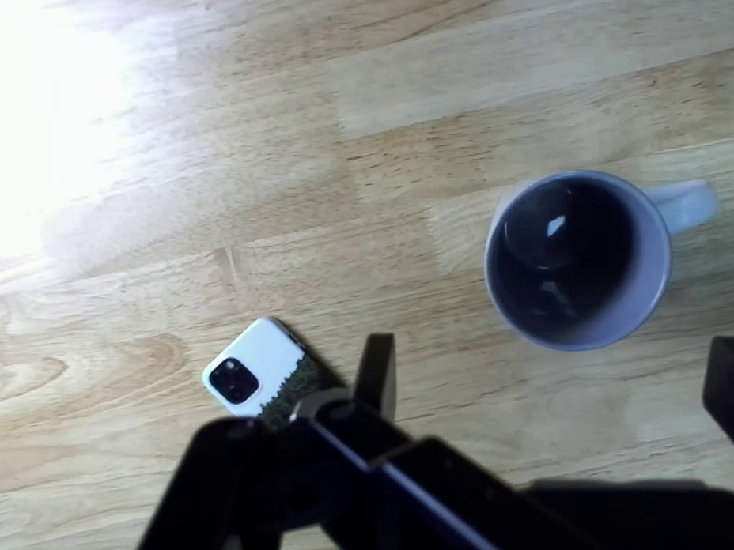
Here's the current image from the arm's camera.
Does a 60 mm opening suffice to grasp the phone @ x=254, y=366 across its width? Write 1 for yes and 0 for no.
1

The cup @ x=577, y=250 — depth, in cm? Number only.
38.0

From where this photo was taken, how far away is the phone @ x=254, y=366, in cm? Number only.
41.5

